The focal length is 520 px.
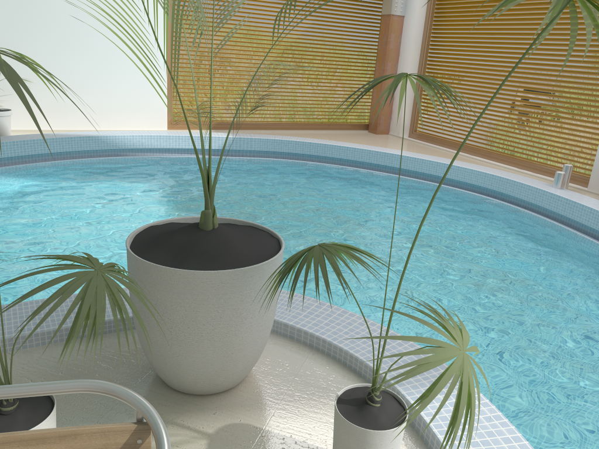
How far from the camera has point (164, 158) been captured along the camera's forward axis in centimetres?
785

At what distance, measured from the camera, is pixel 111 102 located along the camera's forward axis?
8.12 m

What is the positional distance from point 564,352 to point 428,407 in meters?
1.65

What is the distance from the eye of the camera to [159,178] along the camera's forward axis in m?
6.70

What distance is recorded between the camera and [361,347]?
8.37 ft

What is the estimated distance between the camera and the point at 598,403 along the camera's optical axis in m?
2.82

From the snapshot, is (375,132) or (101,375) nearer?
(101,375)

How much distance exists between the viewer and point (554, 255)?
503 cm

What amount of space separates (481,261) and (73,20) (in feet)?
21.6

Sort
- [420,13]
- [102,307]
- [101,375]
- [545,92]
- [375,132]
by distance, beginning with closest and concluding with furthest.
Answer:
[102,307], [101,375], [420,13], [375,132], [545,92]

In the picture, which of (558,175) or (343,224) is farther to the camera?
(558,175)

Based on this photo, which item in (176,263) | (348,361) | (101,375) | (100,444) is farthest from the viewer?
(348,361)

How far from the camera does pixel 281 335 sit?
9.05ft

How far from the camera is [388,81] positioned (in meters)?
9.90

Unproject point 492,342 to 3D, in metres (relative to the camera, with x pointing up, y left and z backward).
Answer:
(-0.77, -1.25, -3.37)

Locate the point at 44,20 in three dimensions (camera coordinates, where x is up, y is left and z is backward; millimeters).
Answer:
(2909, 3634, -7382)

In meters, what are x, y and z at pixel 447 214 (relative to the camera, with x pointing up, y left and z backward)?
(0.12, -1.75, -6.13)

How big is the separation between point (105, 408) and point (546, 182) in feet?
21.5

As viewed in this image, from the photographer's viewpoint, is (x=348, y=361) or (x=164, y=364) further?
(x=348, y=361)

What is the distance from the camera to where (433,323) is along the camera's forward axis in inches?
140

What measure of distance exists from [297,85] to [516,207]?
4.97 meters

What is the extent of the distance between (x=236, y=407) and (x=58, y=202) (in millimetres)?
4098

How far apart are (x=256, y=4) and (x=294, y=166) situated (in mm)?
3216
